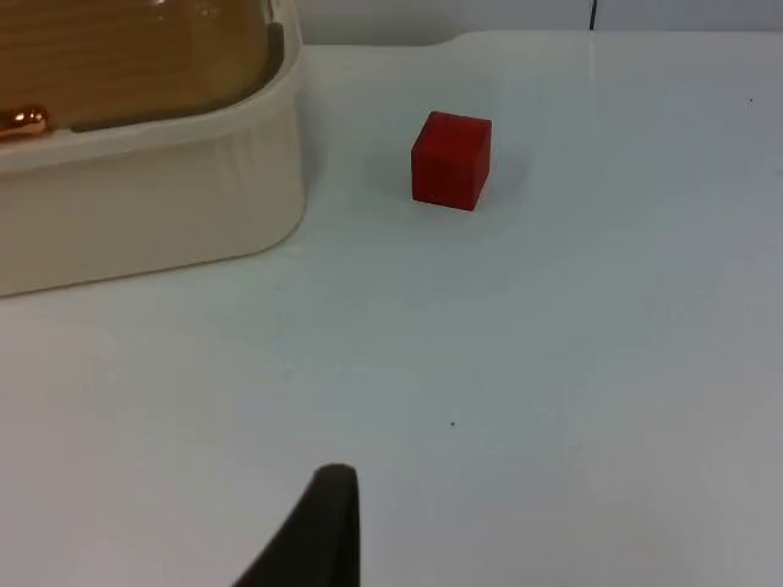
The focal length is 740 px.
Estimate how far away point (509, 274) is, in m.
0.525
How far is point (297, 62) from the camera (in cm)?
47.4
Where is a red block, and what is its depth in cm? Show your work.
Pixel: (453, 149)
Edge pixels: (443, 205), (458, 117)
Size in the image = √((458 − 443)² + (205 − 117)²) = 89 px
Actual size ≈ 6.6 cm
Depth = focal length × actual size / size in the image = 740 × 6.6 / 89 = 54.9 cm
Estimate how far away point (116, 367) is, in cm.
48.5
